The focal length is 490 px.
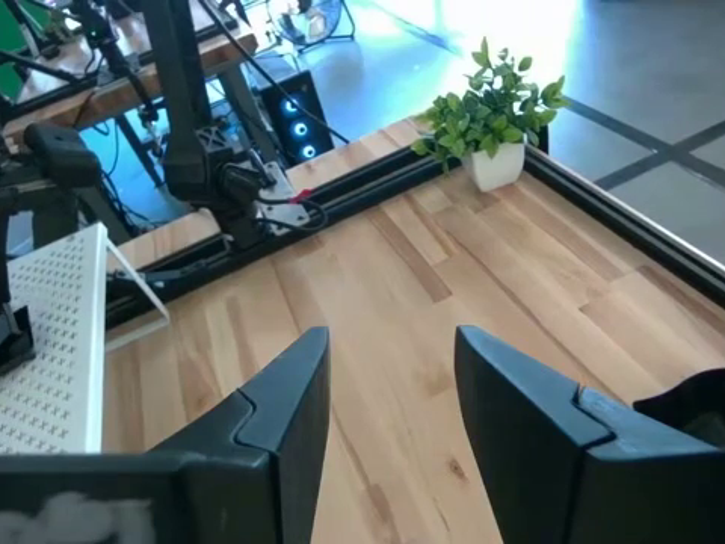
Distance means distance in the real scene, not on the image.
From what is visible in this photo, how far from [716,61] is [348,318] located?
8.506ft

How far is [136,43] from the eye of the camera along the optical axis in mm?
1539

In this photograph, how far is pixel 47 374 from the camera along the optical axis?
0.365 metres

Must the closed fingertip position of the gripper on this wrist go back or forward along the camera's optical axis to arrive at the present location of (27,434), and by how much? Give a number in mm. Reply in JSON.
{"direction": "forward", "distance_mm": 217}

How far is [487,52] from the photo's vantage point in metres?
0.533

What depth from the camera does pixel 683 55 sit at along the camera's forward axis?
2367mm

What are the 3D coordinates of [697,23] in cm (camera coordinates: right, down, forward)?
(174.7, -129.7, 254.4)

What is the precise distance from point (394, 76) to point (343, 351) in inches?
110.71

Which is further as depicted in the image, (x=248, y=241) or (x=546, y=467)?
(x=248, y=241)

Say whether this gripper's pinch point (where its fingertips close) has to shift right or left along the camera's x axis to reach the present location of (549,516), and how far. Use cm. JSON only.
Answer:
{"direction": "right", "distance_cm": 1.7}

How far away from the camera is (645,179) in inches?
72.14

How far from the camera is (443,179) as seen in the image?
2.220 ft

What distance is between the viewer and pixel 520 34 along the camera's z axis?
9.832 feet

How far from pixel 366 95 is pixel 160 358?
2620mm

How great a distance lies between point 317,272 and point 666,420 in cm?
38.7

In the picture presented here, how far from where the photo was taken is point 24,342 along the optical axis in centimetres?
38.4

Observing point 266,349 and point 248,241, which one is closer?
point 266,349

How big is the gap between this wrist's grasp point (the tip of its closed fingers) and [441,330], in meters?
0.395

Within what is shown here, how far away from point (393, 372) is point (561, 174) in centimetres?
32.7

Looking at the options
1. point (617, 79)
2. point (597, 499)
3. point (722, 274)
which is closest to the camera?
point (597, 499)

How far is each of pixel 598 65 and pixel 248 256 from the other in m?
2.517

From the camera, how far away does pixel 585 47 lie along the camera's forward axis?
8.784 feet

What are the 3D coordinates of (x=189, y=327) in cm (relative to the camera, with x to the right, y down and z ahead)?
(-21.0, 6.7, 59.5)

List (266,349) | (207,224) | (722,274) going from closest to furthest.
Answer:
1. (722,274)
2. (266,349)
3. (207,224)

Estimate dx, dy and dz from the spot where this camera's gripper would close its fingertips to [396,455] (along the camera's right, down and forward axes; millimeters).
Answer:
(19, 137, 306)

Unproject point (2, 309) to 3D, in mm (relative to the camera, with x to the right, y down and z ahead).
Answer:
(-284, 29, 381)

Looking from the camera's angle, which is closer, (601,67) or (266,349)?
(266,349)
